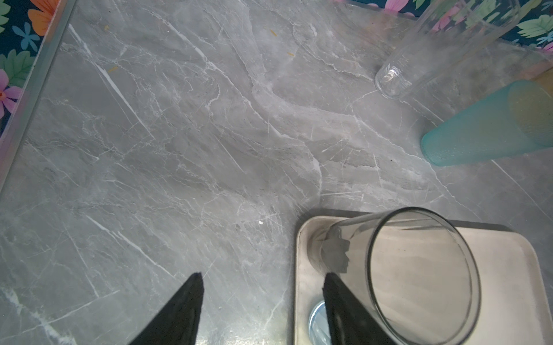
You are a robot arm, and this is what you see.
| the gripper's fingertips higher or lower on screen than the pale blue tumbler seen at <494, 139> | lower |
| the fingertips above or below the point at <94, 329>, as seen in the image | above |
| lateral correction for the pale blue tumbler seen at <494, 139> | right |
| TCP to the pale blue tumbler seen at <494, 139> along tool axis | 16 cm |
